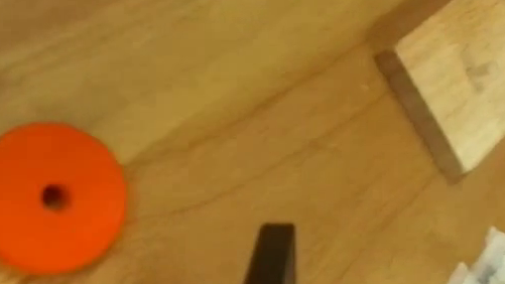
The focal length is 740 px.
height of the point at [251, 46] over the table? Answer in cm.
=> 0.0
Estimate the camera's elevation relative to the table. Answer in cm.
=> 19.6
